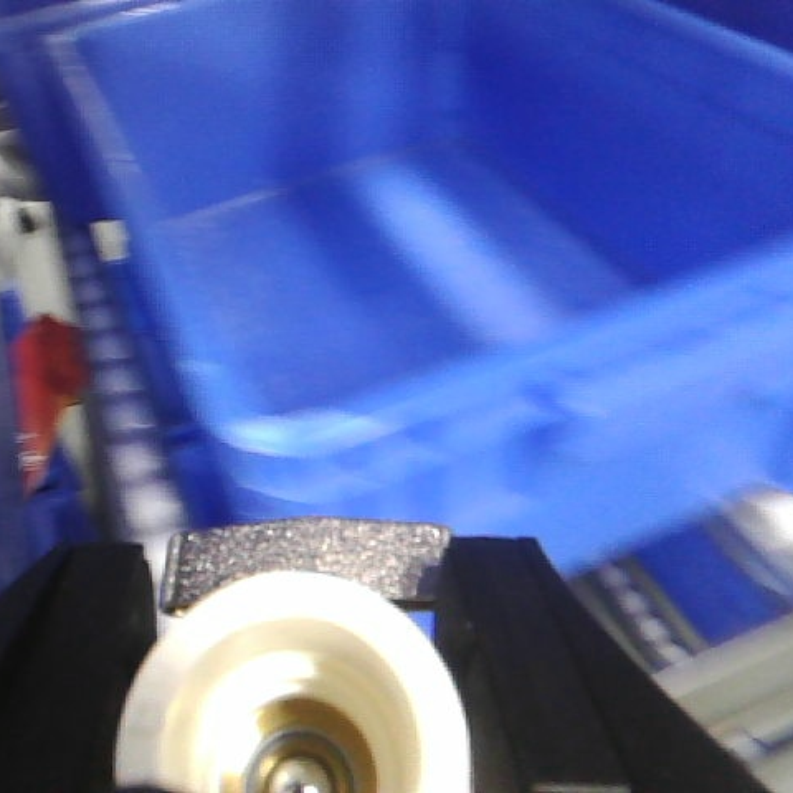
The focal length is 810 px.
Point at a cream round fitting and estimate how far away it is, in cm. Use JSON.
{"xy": [293, 702], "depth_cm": 10.2}
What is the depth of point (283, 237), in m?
0.618
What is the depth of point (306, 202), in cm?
64.5
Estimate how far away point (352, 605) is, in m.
0.100
